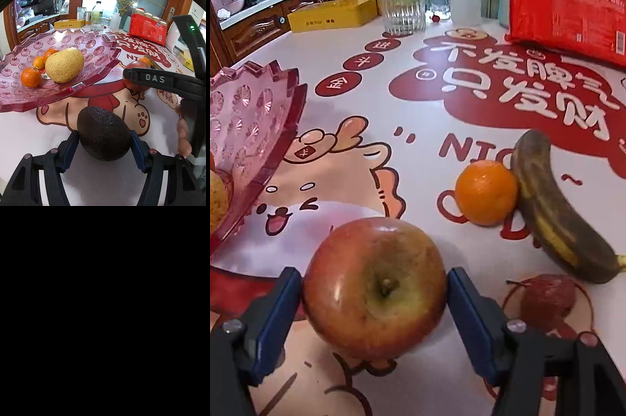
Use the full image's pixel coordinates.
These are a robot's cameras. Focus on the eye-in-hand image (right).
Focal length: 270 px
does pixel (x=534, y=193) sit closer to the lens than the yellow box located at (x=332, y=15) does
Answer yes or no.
yes
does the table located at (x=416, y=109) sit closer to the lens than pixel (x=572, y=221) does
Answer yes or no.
no
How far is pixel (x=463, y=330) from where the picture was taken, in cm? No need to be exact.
10
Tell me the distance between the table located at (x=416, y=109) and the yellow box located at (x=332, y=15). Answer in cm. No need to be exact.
38
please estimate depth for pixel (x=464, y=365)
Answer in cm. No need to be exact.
12
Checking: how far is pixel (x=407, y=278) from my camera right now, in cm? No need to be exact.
10
